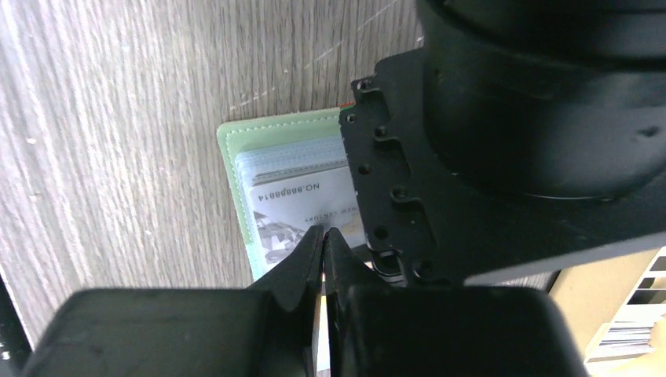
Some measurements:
> For this image, determine the depth of point (358, 152). Tell me briefly.
Looks like 99 mm.
> How far away does point (67, 290) sit from the point where this was shot? Tell me briefly.
Roughly 149 mm.
> Point (234, 192) vs point (603, 194): is the first one farther from the camera? Reply YES or NO.
YES
> In this picture, how far from the camera is point (152, 116)? Tell me briefly.
Maybe 129 mm.
> Depth reading at point (284, 296)? Tell me briefly.
It's 75 mm away.
> camera to point (528, 60) distance pls
Tell me briefly.
47 mm.
> How far is point (234, 192) to point (152, 116)? Tell me briefly.
Somewhere around 43 mm.
> Now find how far point (284, 296) is from point (603, 194). Tell me briefly.
Around 69 mm.
